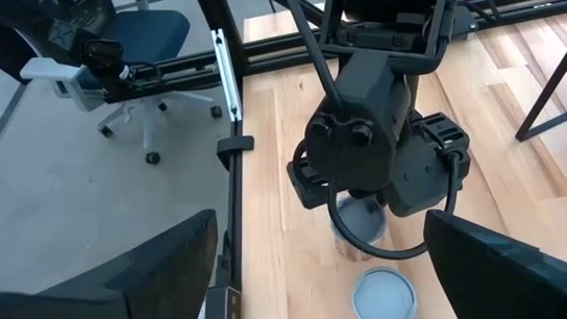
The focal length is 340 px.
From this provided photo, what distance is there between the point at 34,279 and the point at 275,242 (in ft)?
5.062

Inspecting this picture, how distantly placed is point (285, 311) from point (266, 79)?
404mm

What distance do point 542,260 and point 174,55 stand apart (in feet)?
5.428

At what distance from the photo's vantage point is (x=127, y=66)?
66.7cm

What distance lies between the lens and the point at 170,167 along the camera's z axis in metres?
1.689

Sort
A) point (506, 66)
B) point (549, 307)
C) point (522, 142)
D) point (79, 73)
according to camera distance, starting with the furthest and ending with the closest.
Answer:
1. point (79, 73)
2. point (506, 66)
3. point (522, 142)
4. point (549, 307)

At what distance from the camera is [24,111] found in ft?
7.186

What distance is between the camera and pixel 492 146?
1.515 feet

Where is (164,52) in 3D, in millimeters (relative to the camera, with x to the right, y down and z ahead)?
(-520, -466, 1493)

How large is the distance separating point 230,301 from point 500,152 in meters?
0.403

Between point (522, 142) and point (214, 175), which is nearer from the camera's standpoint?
point (522, 142)

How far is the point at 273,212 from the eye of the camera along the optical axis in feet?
1.553

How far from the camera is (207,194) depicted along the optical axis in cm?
154.8

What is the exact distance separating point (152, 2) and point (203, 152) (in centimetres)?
129.6

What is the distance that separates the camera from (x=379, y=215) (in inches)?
15.01

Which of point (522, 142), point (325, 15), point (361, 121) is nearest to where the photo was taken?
point (361, 121)

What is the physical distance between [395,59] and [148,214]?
5.064ft

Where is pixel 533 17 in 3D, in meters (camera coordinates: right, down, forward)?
(0.441, -0.251, 0.579)

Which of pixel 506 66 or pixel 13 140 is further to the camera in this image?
pixel 13 140

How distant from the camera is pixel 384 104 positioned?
0.198m

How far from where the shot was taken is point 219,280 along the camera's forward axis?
1.319 feet

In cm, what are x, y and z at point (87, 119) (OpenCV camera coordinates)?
(-115.8, -23.6, 202.3)

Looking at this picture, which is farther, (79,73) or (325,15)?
(79,73)
